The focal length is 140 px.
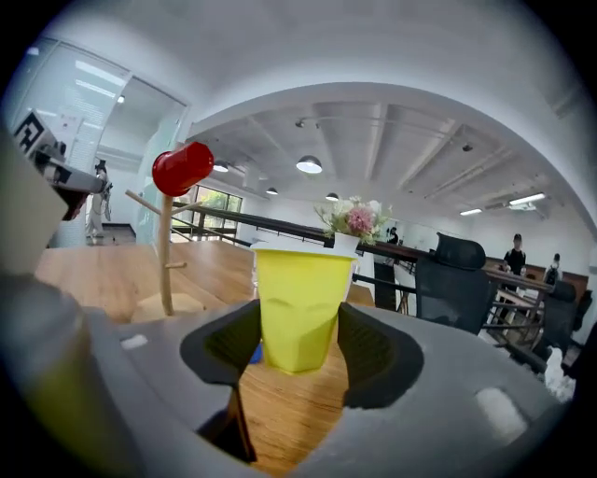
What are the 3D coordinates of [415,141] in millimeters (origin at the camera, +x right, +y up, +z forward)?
(2997, 2356, 2612)

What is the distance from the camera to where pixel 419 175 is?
12.533 feet

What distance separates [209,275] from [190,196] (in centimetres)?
602.3

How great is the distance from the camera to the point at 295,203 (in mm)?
7368

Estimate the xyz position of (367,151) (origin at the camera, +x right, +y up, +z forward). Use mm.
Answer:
(2169, 2561, 3820)

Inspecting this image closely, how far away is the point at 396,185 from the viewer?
5.30 meters

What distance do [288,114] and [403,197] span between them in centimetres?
579.1

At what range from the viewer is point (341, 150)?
407.8 cm

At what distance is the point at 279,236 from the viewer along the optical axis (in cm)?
750.7

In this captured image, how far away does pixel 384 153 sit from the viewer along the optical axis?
367.0 centimetres

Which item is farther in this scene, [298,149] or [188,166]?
[298,149]

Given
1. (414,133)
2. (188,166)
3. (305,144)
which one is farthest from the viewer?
(305,144)

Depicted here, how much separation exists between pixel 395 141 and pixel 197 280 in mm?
4695

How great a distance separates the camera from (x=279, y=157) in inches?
194.36

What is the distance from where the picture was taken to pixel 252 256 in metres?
0.77

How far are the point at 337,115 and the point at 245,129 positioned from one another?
8.173 ft

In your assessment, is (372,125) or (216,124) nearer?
(216,124)
